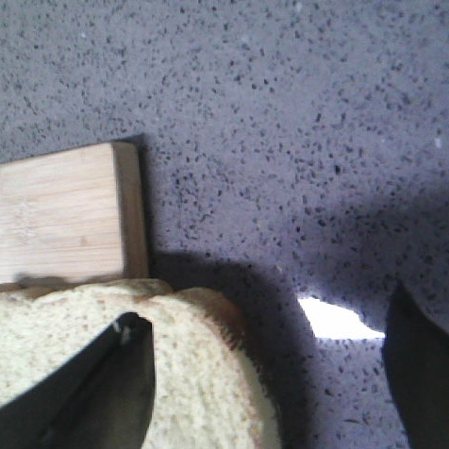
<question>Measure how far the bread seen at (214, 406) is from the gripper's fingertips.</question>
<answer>~6.2 centimetres</answer>
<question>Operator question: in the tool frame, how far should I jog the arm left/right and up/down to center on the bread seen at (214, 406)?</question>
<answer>1.8 centimetres to the left; 4.9 centimetres down</answer>
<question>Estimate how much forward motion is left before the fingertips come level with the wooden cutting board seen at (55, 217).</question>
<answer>~10.7 centimetres</answer>
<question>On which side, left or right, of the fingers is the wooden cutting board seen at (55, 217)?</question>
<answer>Left</answer>
